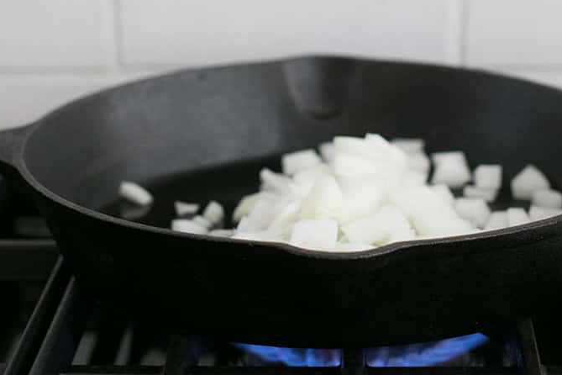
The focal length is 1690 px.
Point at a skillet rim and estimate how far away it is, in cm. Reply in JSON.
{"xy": [371, 253], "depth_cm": 75.2}
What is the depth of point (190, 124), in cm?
102.7
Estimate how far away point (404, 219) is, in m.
0.88
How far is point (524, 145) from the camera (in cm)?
100.1
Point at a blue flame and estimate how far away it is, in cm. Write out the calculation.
Location: (373, 354)
Edges: (239, 347), (486, 340)
Span in pixels = √((486 - 239)² + (347 - 340)²) = 247 px
Real span ≈ 12.6 cm
Distance from the camera = focal length · real span / span in pixels = 1690 · 12.6 / 247 = 86.2 cm
